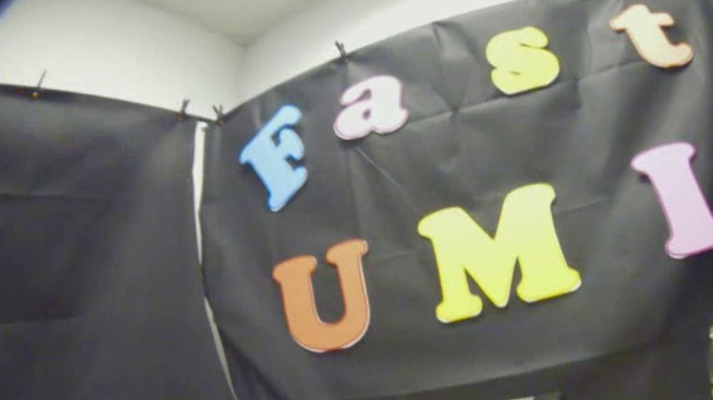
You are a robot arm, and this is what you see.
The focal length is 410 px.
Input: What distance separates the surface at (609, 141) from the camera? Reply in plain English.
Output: Its depth is about 859 mm.
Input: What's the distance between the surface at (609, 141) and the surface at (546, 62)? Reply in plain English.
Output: Straight line: 370 mm.
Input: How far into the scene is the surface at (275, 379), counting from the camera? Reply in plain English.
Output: Looks like 1097 mm.
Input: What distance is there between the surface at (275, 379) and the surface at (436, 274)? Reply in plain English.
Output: approx 609 mm
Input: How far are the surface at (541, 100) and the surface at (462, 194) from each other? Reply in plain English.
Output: Roughly 371 mm in a straight line.
